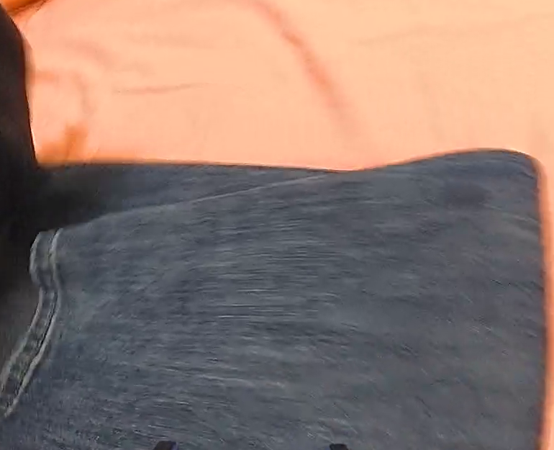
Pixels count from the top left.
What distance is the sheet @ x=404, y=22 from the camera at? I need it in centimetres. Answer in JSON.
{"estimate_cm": 38.4}

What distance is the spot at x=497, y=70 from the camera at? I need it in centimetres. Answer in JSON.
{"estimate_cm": 32.3}

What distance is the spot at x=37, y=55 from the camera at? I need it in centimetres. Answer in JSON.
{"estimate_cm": 62.5}

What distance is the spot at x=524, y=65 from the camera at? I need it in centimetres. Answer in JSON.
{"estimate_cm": 31.9}

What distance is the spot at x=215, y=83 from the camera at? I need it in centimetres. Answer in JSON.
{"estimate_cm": 41.4}

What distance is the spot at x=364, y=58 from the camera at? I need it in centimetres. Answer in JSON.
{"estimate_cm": 37.1}

